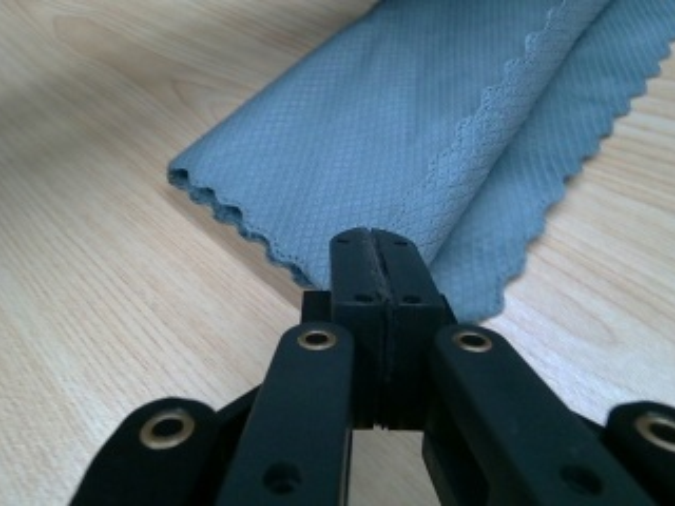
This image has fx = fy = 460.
**So which is further, the cloth at (x=433, y=117) or the point at (x=294, y=262)?**
the cloth at (x=433, y=117)

**So which is further, the point at (x=241, y=165) or the point at (x=252, y=60)?**
the point at (x=252, y=60)

**So which is further, the point at (x=9, y=268) or the point at (x=36, y=477)?**
the point at (x=9, y=268)

